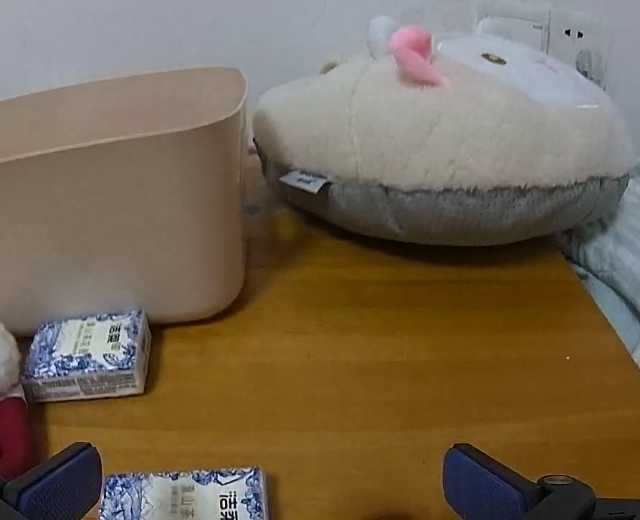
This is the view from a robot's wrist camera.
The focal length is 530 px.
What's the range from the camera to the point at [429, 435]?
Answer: 22.8 cm
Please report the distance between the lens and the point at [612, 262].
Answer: 37.1 cm
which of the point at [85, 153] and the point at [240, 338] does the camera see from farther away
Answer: the point at [240, 338]
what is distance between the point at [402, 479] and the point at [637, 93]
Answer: 58.8 cm
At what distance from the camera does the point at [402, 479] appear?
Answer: 20.6 cm
